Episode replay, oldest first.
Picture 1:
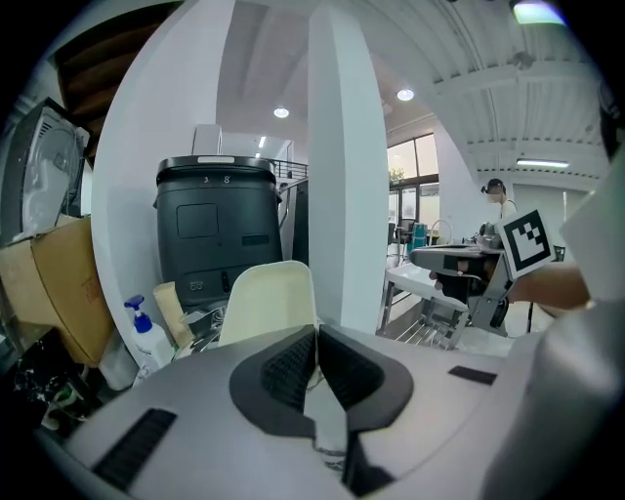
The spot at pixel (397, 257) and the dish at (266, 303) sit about 143.8 in from each other.
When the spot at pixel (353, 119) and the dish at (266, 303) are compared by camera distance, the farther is the spot at pixel (353, 119).
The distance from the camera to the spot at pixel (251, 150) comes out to 172.2 in.
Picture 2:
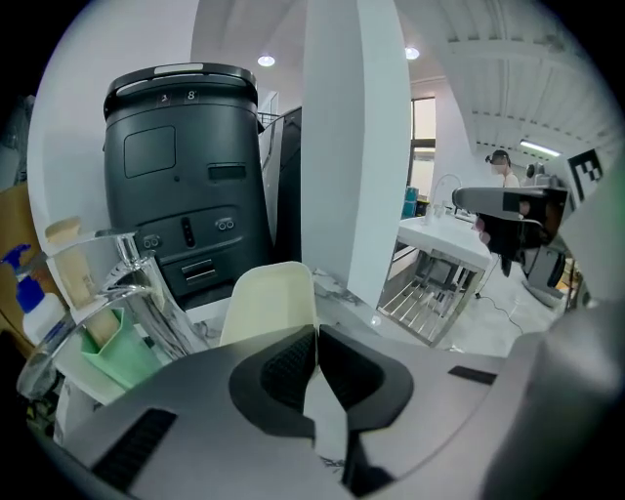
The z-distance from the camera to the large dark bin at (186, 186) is 12.4 in.
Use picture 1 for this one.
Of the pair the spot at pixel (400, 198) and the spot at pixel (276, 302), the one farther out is the spot at pixel (400, 198).
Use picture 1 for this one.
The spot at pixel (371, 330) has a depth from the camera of 22.1 in.
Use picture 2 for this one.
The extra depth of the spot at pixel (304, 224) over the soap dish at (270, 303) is 12.5 in.
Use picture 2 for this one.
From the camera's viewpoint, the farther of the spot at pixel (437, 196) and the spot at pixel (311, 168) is the spot at pixel (437, 196).
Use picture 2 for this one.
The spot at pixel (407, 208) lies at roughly 141.4 in from the camera.
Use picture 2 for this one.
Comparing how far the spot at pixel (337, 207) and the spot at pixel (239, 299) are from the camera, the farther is the spot at pixel (337, 207).
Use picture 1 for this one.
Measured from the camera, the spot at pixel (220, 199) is 19.5 in away.
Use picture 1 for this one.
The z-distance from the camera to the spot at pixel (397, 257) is 125.7 in.
